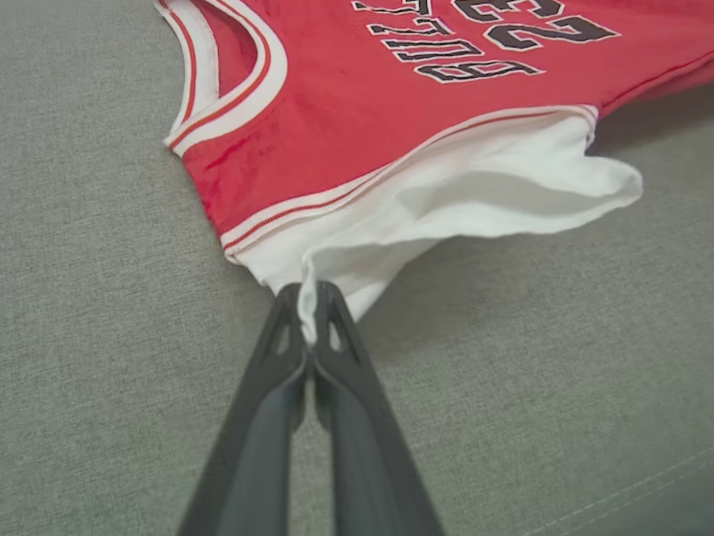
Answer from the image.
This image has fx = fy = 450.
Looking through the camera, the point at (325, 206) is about 7.8 inches away.
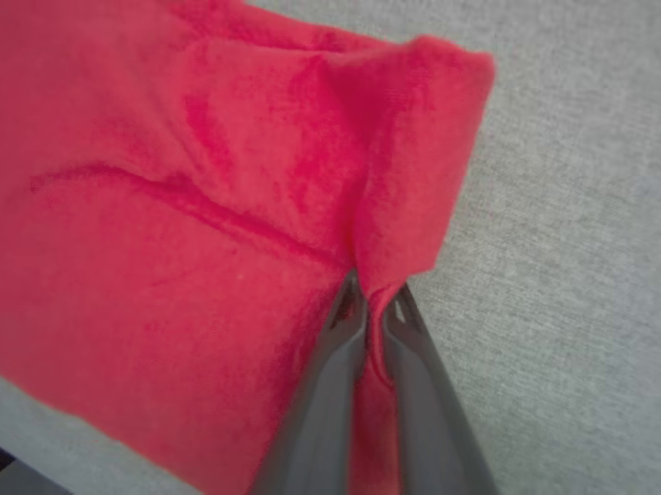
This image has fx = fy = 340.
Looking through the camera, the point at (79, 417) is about 5.2 inches away.
